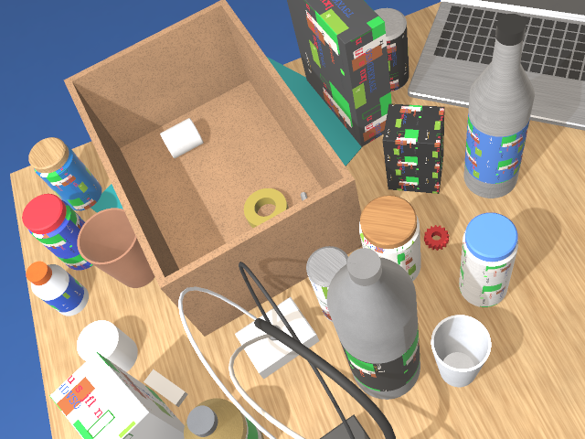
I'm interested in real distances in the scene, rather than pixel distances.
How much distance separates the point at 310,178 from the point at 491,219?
0.326 m

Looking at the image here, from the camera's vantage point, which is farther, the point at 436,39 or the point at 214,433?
the point at 436,39

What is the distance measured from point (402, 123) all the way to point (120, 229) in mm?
419

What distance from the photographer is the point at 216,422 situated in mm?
707

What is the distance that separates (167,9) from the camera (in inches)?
92.30

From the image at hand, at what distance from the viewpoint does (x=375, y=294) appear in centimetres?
60.0

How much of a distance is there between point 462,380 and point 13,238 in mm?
1593

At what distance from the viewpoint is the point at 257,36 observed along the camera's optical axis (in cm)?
220.5

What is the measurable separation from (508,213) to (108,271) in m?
0.555

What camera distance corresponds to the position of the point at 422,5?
7.014 feet

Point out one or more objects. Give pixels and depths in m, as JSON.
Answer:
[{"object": "cylinder", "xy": [182, 138], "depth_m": 1.035}, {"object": "jar", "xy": [65, 173], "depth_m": 0.971}, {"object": "box", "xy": [414, 147], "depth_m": 0.866}, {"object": "bottle", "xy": [219, 422], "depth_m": 0.719}]

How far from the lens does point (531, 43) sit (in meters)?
1.040

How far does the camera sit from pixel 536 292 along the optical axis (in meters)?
0.859

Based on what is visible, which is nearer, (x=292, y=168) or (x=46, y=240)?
(x=46, y=240)

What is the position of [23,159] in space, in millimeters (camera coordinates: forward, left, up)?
(2129, 848, 189)

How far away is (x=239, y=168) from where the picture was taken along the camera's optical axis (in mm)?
1036

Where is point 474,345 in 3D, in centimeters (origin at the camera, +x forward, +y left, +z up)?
(79.3, -22.0, -15.2)
